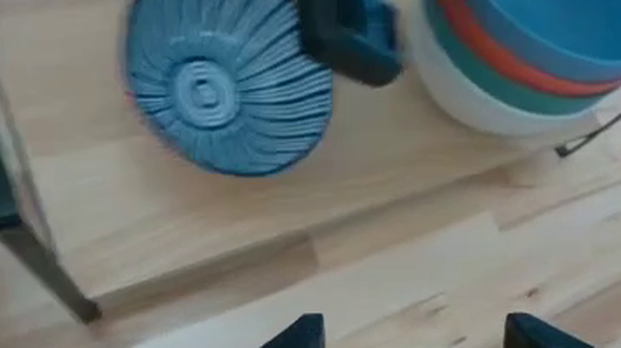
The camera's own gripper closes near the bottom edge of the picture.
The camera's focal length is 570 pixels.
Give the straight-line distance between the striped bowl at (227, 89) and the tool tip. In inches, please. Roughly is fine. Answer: About 11 inches straight-line.
